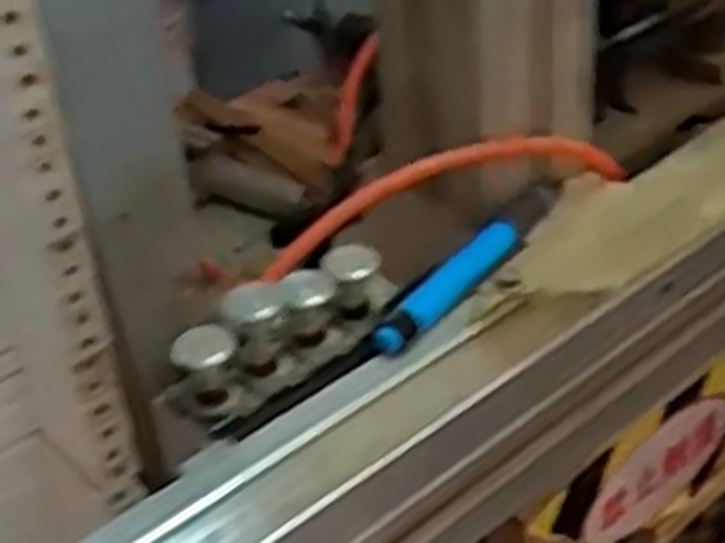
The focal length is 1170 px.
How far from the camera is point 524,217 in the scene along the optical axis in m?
0.456

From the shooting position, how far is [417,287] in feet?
1.336

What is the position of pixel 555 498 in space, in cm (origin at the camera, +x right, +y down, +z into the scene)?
(7.5, 8.8, 45.9)

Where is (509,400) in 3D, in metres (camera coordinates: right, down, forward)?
(0.051, 0.045, 0.413)

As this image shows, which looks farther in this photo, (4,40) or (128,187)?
(128,187)

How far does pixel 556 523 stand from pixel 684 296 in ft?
0.343

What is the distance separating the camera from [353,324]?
1.324 ft

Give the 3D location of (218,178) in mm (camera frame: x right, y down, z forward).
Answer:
(-134, -87, 1096)

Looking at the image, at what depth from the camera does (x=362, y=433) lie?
376mm

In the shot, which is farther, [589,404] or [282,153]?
[282,153]

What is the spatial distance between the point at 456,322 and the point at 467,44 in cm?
10.1

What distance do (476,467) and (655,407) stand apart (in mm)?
113

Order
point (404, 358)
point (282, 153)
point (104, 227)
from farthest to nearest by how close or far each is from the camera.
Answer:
1. point (282, 153)
2. point (104, 227)
3. point (404, 358)

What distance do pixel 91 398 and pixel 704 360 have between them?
306 mm

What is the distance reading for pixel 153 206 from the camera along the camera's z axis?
3.354 ft

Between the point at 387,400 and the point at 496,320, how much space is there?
53 mm

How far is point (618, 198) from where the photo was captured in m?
0.470

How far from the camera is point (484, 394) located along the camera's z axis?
0.402 meters

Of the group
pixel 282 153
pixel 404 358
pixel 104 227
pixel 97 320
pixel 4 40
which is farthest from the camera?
pixel 282 153

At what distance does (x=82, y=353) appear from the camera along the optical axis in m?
0.596

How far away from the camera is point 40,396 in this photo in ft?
2.212

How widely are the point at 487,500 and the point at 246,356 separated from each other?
0.108 metres

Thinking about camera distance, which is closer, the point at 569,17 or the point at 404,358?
the point at 404,358
